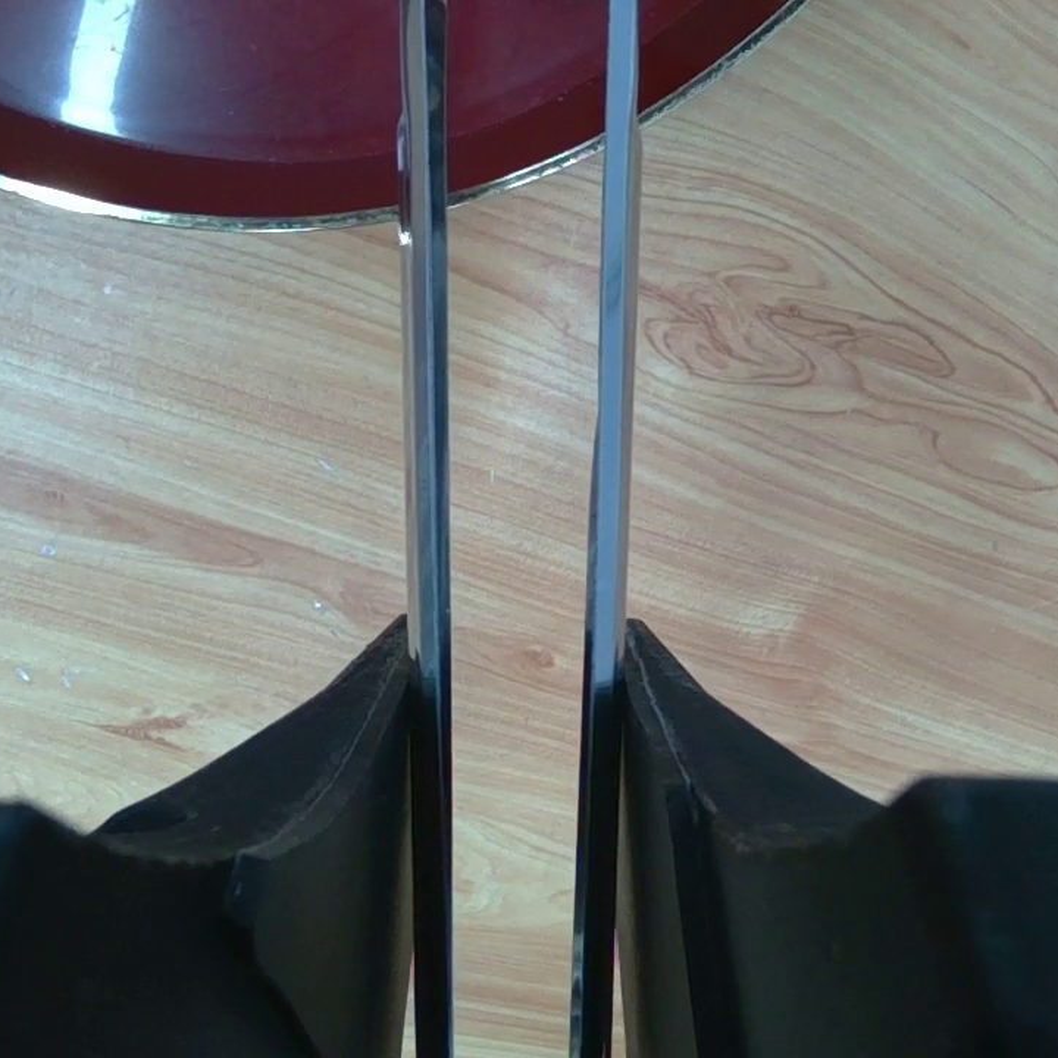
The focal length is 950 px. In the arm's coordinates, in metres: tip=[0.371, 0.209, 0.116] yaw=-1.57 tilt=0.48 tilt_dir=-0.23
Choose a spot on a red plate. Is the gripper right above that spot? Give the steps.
Red plate: at (197, 112)
Where the gripper would land: (469, 439)
Error right in the picture ≈ -0.055 m
Error up in the picture ≈ 0.076 m
Picture right, in the arm's axes = (cos(yaw), sin(yaw)) = (cos(-1.57), sin(-1.57)) = (0.001, -1.000)
Picture up, in the arm's axes = (-sin(yaw), cos(yaw)) = (1.000, 0.001)
Move = error right × picture right + error up × picture up = -0.055 × (0.001, -1.000) + 0.076 × (1.000, 0.001) = (0.076, 0.055) m
New position = tip + move = (0.371, 0.209) + (0.076, 0.055) = (0.447, 0.264) m
Length of the move = √(0.076² + 0.055²) = 0.094 m
Lined up (within 0.02 m)? 0.094 ≥ 0.02, so no
